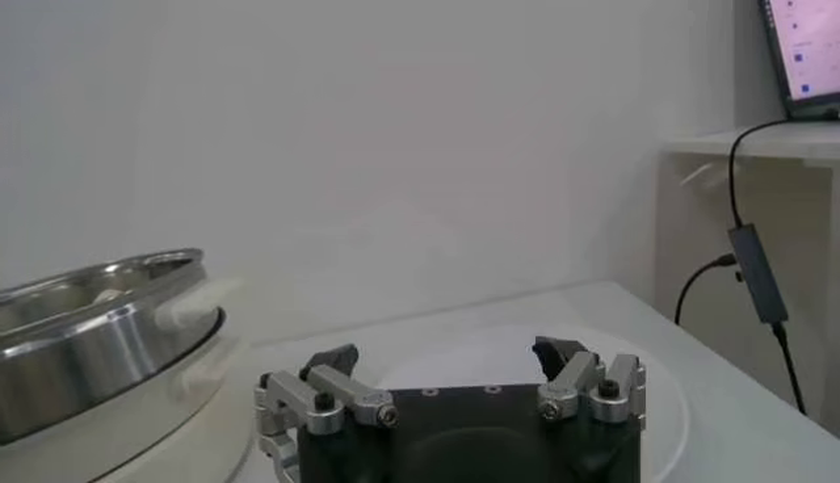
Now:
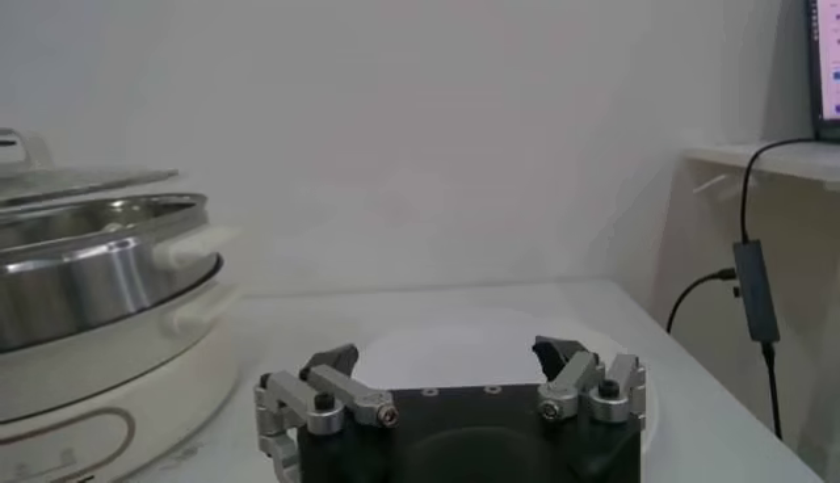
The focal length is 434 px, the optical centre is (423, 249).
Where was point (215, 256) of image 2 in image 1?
[217, 311]
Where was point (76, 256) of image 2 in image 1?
[77, 330]
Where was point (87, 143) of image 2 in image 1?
[72, 212]
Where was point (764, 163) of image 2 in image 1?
[745, 148]
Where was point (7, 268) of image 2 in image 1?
[4, 353]
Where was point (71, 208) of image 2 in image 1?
[64, 278]
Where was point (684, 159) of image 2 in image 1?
[666, 154]
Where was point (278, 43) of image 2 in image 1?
[255, 91]
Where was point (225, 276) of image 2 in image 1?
[228, 330]
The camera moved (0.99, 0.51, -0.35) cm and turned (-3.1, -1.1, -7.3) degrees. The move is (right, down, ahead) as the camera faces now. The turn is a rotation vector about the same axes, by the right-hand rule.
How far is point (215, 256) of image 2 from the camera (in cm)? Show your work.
In image 1: (217, 311)
Lens distortion: small
Without the rotation = (217, 311) rotated by (3.1, 1.1, 7.3) degrees = (223, 261)
Disparity in x = 223 - 215 = 8 px, too small to triangulate
Depth by eye ≈ 47.5 cm
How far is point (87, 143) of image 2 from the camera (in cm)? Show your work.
In image 1: (72, 212)
Lens distortion: small
Without the rotation = (72, 212) rotated by (3.1, 1.1, 7.3) degrees = (91, 145)
Disparity in x = 91 - 87 = 4 px, too small to triangulate
Depth by eye ≈ 71.0 cm
